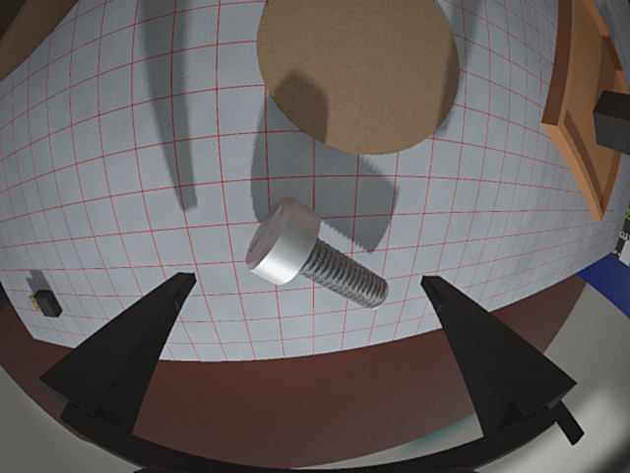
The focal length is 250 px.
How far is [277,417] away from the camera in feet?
5.43

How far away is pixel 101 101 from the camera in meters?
0.07

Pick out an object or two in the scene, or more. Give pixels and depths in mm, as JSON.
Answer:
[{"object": "USB stick", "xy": [46, 303], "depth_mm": 87}, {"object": "coaster", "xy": [359, 70], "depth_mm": 77}, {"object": "bolt", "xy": [322, 263], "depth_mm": 89}]

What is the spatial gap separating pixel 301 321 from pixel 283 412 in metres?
2.02

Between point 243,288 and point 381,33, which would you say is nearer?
point 381,33

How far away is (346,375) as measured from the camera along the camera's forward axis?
149.3cm

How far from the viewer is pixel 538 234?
142 mm

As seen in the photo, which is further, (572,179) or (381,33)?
(572,179)

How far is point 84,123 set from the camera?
0.216 feet

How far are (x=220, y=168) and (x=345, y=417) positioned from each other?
2.45 meters

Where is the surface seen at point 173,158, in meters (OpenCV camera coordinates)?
(-0.055, -0.031, 0.083)

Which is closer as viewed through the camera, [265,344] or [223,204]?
[223,204]

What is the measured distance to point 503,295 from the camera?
0.534 ft

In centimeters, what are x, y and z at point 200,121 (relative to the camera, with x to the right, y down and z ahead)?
(-4.3, -4.3, 7.9)

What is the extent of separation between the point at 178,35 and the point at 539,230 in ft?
0.83

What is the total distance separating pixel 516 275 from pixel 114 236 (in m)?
0.27

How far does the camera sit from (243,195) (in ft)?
0.31

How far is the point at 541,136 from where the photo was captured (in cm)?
10.5
